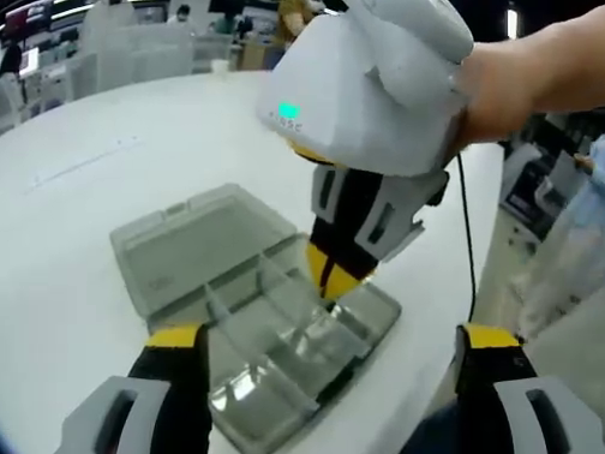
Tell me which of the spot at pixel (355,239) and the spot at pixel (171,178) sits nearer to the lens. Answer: spot at pixel (355,239)
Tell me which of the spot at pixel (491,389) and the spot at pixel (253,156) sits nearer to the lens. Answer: spot at pixel (491,389)
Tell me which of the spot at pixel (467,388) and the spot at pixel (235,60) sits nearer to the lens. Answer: spot at pixel (467,388)
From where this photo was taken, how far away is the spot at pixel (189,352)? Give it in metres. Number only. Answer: 0.083
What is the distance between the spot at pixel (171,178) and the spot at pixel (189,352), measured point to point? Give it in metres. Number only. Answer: 0.316
